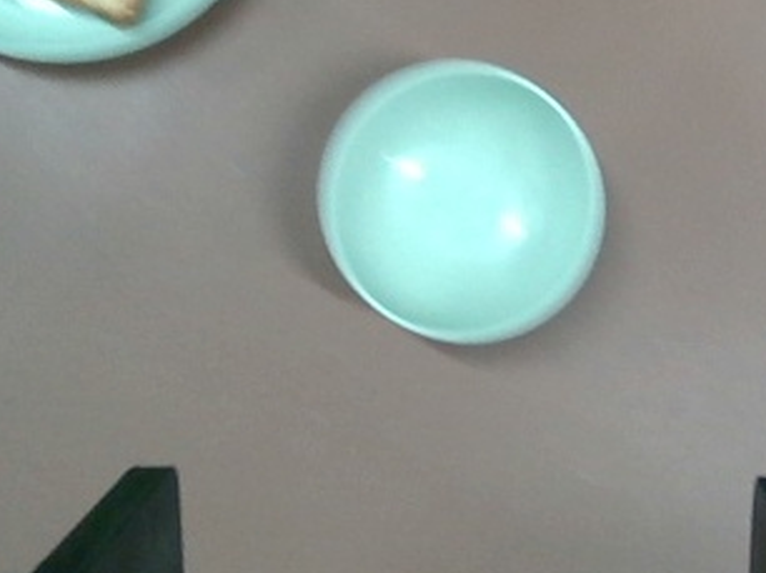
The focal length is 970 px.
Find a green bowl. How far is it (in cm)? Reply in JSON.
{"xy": [461, 186], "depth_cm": 51.7}
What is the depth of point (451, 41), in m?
0.535
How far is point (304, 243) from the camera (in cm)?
50.8
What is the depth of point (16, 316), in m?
0.479
